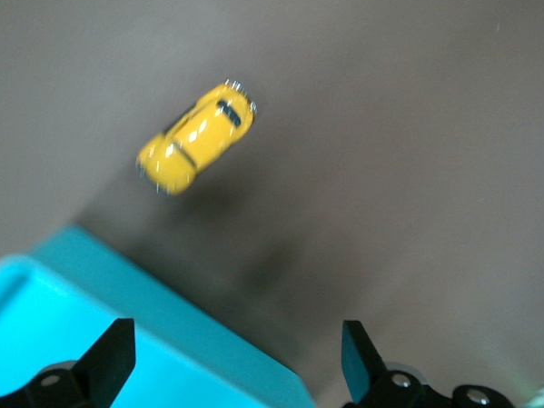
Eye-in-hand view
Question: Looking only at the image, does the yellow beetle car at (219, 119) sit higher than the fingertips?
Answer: Yes.

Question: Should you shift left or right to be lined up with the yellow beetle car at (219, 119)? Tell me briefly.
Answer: My answer: left.

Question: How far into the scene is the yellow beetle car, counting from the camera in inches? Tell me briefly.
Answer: Around 11.0 in.

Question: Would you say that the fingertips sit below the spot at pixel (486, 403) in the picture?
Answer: No.

